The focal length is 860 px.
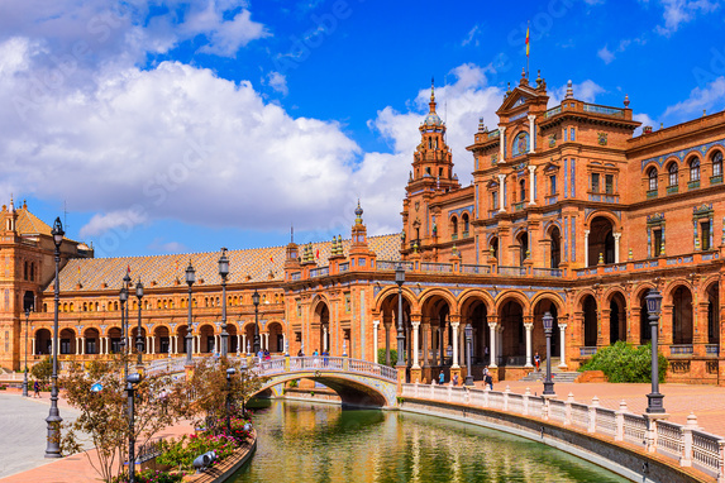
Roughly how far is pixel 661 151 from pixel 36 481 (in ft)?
162

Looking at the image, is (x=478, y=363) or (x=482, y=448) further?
(x=478, y=363)

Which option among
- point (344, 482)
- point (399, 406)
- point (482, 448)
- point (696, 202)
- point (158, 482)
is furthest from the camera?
point (696, 202)

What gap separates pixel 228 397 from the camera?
97.9ft

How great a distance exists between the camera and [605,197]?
196 ft

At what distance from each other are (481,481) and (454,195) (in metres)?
50.8

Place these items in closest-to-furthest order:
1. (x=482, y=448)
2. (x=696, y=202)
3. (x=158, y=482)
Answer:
(x=158, y=482) < (x=482, y=448) < (x=696, y=202)

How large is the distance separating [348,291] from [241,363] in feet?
53.3

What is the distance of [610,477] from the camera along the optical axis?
2303 cm

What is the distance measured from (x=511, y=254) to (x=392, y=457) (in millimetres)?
37047

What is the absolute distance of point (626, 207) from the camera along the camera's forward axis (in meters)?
60.4

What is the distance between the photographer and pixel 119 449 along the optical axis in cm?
1982

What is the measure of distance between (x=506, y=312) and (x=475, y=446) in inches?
1324

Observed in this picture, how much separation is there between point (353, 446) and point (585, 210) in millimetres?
32876

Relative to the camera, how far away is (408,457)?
28981 millimetres

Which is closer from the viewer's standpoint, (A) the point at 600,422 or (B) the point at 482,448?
(A) the point at 600,422

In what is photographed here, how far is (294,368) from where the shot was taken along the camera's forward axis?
48.4 metres

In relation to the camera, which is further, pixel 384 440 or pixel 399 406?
pixel 399 406

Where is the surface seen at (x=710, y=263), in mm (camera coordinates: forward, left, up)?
(47169, -19551, -1246)

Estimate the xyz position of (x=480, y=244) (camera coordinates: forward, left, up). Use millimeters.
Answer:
(67230, -9292, -264)

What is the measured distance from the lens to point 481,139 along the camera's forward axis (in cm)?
6908

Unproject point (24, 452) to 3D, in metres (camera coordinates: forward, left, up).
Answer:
(24.47, 9.35, -5.87)

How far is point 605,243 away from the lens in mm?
61816
